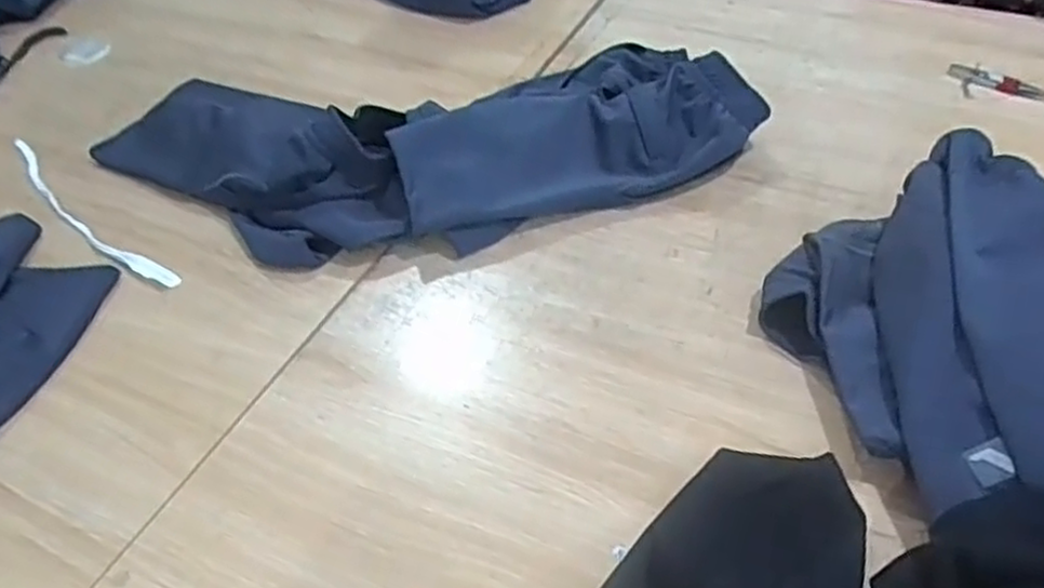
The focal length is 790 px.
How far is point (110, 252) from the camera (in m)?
0.82
